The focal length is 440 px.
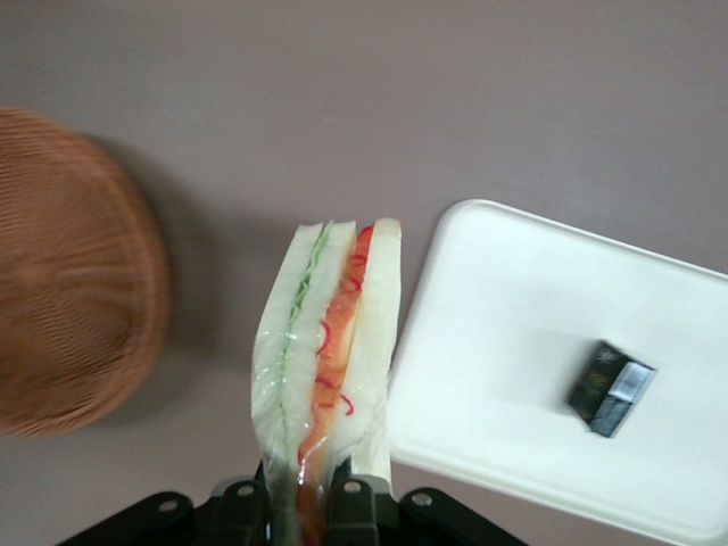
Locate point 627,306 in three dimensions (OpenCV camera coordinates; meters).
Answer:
(0.241, 0.026, 0.406)

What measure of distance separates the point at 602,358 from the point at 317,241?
1.074ft

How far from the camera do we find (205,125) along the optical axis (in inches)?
15.87

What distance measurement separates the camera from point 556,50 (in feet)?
1.229

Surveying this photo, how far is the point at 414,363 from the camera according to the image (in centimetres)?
42.7

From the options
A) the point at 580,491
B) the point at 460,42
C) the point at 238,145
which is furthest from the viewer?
the point at 580,491

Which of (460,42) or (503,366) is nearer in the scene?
(460,42)

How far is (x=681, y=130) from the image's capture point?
0.378 m

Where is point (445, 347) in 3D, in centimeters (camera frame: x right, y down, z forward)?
(7.5, 6.6, 42.2)

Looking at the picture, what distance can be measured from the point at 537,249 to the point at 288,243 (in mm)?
230

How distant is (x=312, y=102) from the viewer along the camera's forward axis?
1.294 feet

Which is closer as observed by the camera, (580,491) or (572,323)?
(572,323)

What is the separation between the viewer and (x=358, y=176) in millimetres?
403

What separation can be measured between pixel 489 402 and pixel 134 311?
0.354 m

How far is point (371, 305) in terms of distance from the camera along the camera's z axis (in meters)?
0.159

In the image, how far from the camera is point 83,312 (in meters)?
0.426

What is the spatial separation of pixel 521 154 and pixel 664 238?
15.0 centimetres

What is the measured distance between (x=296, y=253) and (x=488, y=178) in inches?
10.48

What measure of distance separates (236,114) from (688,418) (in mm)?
513

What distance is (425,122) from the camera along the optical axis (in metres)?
0.391

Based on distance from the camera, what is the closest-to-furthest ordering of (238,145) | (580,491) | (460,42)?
(460,42) < (238,145) < (580,491)

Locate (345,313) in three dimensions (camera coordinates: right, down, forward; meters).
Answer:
(-0.008, 0.012, 0.153)
